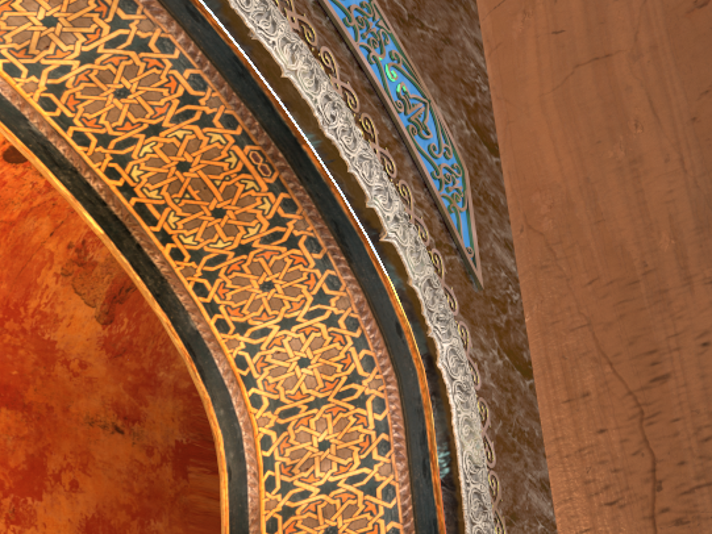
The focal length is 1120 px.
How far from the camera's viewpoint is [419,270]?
4867 millimetres

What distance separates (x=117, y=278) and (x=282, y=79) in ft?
11.5

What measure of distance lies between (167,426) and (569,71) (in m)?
7.52

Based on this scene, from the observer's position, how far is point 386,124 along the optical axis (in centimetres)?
527

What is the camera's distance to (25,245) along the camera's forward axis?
7.19 m

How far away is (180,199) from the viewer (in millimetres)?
4930

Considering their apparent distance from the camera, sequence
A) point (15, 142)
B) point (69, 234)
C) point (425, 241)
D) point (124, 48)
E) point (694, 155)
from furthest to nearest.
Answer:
point (69, 234) > point (425, 241) > point (15, 142) > point (124, 48) > point (694, 155)

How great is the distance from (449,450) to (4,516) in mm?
3269

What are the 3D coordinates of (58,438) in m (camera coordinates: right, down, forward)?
(-1.82, 1.09, 7.40)

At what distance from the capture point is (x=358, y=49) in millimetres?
5210

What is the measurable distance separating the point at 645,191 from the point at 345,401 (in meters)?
4.17

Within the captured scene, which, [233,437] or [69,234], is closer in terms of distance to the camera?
[233,437]

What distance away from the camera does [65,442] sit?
7433 mm

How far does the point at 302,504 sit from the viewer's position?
16.4ft

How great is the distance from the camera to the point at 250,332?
17.0 ft

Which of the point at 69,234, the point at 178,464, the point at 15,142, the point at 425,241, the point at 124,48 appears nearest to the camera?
the point at 124,48

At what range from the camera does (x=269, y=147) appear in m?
4.67

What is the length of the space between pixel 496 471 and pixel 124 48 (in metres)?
2.45

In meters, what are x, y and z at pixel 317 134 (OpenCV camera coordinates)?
(-0.15, -0.54, 4.69)

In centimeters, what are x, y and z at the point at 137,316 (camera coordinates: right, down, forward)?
(-146, 34, 798)

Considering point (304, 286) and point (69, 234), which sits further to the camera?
point (69, 234)

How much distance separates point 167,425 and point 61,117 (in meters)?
3.89
